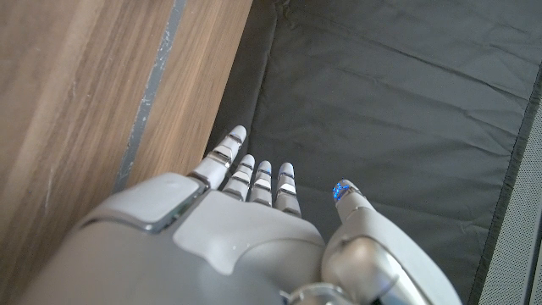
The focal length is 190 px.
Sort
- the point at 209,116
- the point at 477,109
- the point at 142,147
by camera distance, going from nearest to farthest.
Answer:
the point at 142,147 → the point at 209,116 → the point at 477,109

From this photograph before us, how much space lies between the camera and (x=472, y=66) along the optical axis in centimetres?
52.7

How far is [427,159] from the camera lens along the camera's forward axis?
0.524 metres

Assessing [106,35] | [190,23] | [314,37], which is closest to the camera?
[106,35]

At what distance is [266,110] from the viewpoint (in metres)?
0.470

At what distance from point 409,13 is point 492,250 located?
0.673 metres

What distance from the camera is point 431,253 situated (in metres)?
0.538

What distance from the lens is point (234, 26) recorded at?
0.394m

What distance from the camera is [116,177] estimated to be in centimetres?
18.4

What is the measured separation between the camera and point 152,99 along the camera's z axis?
0.665 feet

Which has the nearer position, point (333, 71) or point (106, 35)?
point (106, 35)

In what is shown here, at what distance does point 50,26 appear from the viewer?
101 millimetres

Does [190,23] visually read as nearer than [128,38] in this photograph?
No

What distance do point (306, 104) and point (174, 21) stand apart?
33.8 centimetres

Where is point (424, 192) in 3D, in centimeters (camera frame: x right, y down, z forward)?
(42.1, 8.7, 52.8)

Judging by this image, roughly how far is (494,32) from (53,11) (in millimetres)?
889

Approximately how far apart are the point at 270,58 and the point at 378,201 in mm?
449

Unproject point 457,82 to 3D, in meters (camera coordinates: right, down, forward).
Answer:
(0.511, -0.197, 0.524)

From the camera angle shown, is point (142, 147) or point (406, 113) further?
point (406, 113)

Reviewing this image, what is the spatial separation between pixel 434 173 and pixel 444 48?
317 millimetres

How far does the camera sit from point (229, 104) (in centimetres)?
46.0

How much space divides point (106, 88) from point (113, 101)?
0.012 m

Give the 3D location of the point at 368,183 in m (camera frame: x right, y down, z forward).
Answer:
(0.255, 0.061, 0.508)
